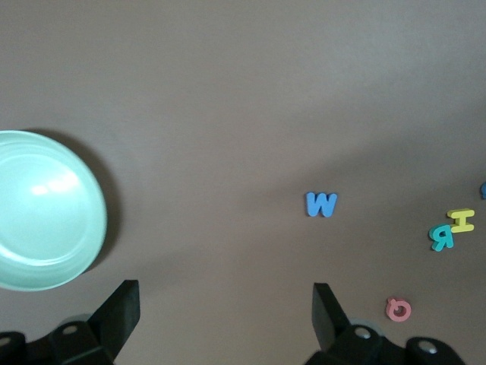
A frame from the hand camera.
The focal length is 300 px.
1. What two moves in the plane perpendicular to the gripper's axis would put the TCP in line with the blue letter at pixel [324, 203]?
0.113 m right, then 0.020 m up
2. What two moves in the plane perpendicular to the gripper's axis would put the TCP in line with the mint green plate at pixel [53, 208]?
0.234 m left, then 0.015 m up
3. What is the distance between the camera and the mint green plate?
Around 0.371 m
4. What advance is still needed to bring the fingertips level with the blue letter at pixel [324, 203]?
Around 0.221 m
